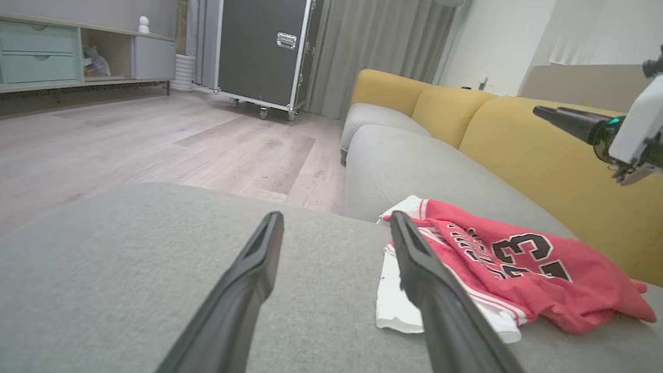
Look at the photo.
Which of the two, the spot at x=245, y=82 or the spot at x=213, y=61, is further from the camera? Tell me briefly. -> The spot at x=213, y=61 is more distant.
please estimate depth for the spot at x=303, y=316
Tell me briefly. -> The camera is 22.7 centimetres from the spot at x=303, y=316.
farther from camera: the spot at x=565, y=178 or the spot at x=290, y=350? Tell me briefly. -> The spot at x=565, y=178 is the more distant one.
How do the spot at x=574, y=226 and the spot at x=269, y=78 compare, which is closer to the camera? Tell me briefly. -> The nearer one is the spot at x=574, y=226.
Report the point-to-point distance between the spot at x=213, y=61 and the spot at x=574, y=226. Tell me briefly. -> Roughly 372.6 centimetres in a straight line.
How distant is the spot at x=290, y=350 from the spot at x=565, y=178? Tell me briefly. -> About 99.9 centimetres apart.
